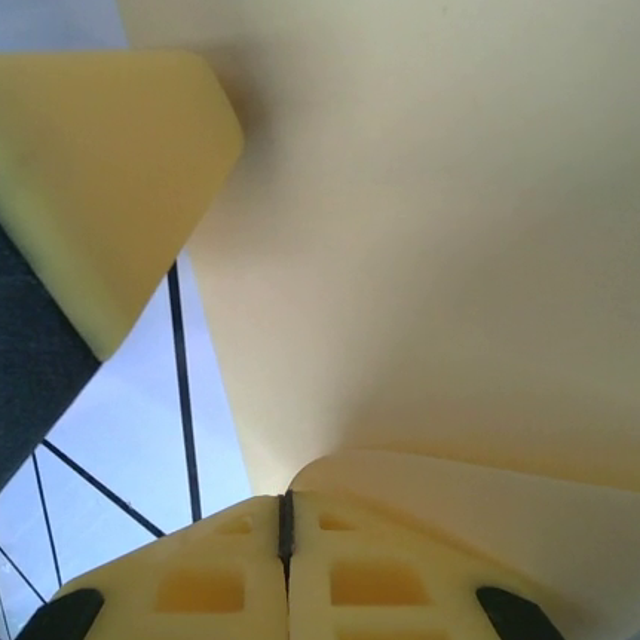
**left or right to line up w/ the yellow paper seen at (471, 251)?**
right

